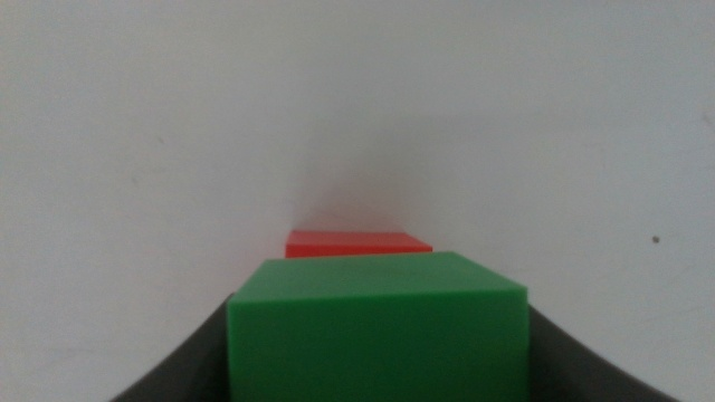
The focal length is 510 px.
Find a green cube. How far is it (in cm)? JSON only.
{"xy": [396, 327], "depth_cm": 10.0}
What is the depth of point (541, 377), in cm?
8.5
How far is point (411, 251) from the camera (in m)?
0.197
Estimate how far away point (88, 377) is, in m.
0.202
